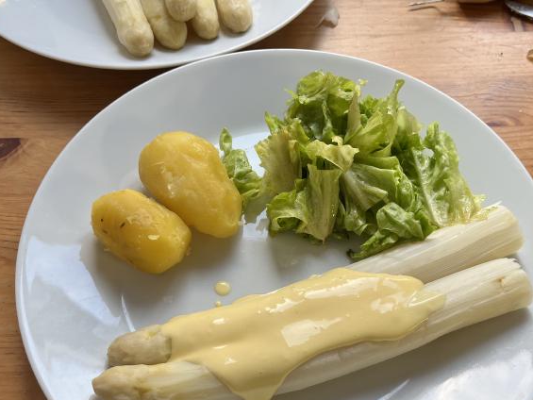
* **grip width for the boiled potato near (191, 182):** 0.038 meters.
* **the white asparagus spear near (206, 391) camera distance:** 0.412 meters.
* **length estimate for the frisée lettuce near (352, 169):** 0.143 meters.
